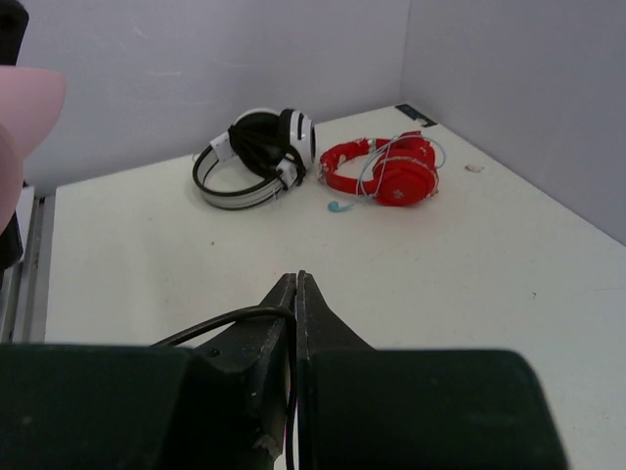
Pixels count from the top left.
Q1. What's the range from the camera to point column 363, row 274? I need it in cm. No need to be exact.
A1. Approx. 48 cm.

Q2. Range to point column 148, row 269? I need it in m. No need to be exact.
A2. Approx. 0.49 m.

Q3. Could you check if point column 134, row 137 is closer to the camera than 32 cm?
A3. No.

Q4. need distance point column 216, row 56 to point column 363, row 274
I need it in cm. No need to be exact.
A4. Approx. 45 cm.

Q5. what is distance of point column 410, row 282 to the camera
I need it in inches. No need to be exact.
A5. Approx. 18 in.

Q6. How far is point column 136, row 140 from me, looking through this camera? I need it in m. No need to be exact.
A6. Approx. 0.67 m.

